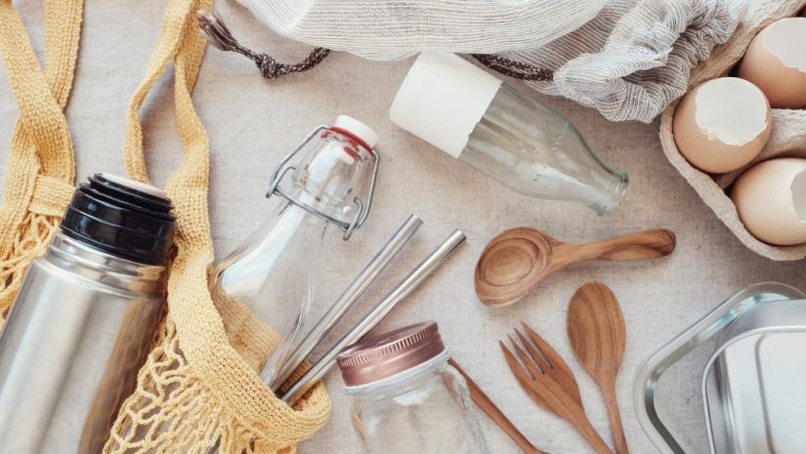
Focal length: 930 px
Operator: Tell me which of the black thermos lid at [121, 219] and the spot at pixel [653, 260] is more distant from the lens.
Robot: The spot at pixel [653, 260].
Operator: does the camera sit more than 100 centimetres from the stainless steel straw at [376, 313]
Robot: No.
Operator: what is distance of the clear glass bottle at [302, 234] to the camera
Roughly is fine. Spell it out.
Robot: Fifty-one centimetres.
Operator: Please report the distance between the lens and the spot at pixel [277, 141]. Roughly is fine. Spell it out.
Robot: Fifty-five centimetres.
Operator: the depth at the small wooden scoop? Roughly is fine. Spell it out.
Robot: Fifty-three centimetres.
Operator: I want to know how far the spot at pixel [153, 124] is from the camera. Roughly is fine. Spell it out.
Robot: Fifty-six centimetres.
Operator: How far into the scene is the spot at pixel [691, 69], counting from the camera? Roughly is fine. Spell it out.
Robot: Fifty centimetres.
